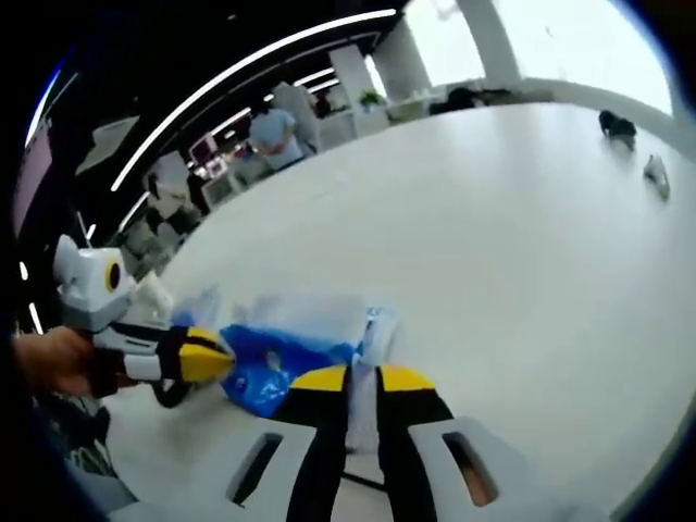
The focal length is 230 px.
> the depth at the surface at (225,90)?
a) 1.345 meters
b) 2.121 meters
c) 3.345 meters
c
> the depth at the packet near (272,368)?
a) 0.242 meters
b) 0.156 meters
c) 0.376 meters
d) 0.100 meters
b
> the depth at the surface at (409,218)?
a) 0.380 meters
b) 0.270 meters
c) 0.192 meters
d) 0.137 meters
b
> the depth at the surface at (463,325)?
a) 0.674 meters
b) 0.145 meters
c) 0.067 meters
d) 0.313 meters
b
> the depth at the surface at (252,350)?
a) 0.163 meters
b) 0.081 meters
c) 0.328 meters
a
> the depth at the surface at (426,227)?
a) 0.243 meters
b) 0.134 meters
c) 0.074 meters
a
